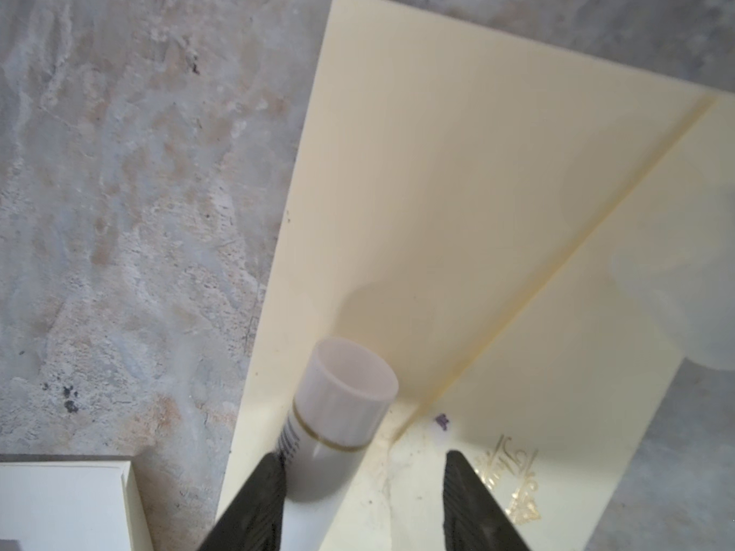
Would you be wrong to say the envelope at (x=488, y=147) is in neither the centre nor the right of the picture?
yes
Would swinging the camera right bring the envelope closer to the middle of the image?
yes
